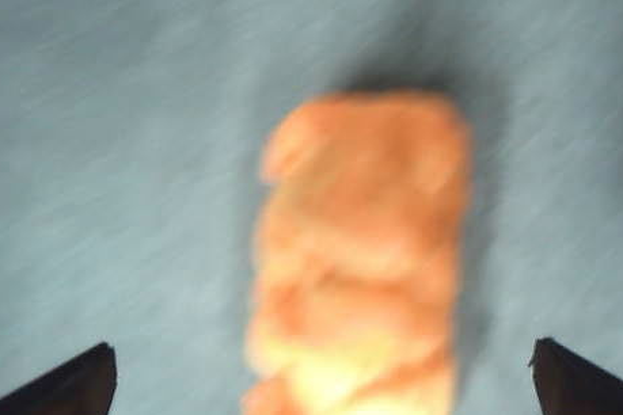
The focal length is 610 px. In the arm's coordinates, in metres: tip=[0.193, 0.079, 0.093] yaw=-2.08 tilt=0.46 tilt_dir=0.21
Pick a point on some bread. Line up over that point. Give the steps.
Bread: pixel (354, 299)
Spot straight below the gripper: (375, 320)
Error right in the picture ≈ -0.006 m
Error up in the picture ≈ 0.006 m
Picture right, in the arm's axes = (cos(yaw), sin(yaw)) = (cos(-2.08), sin(-2.08)) = (-0.487, -0.873)
Picture up, in the arm's axes = (-sin(yaw), cos(yaw)) = (0.873, -0.487)
Move = error right × picture right + error up × picture up = -0.006 × (-0.487, -0.873) + 0.006 × (0.873, -0.487) = (0.008, 0.002) m
New position = tip + move = (0.193, 0.079) + (0.008, 0.002) = (0.201, 0.081) m
Distance to move = √(0.008² + 0.002²) = 0.008 m
Lined up to begin with (within 0.02 m)? 0.008 < 0.02, so yes
